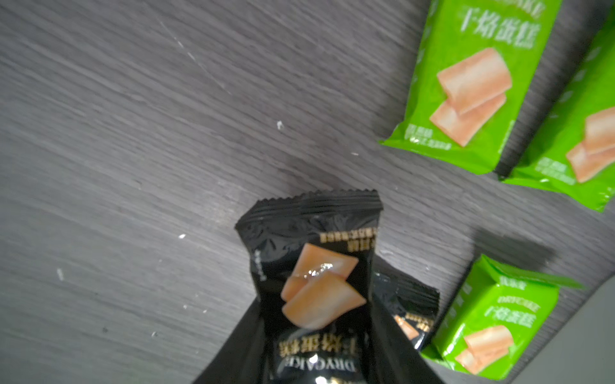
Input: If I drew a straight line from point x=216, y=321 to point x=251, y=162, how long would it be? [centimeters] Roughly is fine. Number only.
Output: 9
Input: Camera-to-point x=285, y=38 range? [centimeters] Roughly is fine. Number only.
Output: 9
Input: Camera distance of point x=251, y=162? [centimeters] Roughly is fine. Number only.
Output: 10
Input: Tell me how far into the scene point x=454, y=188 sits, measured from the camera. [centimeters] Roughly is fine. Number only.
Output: 11
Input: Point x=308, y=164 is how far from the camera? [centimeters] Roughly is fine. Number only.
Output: 10
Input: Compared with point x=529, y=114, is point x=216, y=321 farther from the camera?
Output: Yes
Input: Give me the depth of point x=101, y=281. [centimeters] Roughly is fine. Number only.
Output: 11
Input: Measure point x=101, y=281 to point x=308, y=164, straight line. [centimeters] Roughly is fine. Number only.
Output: 12
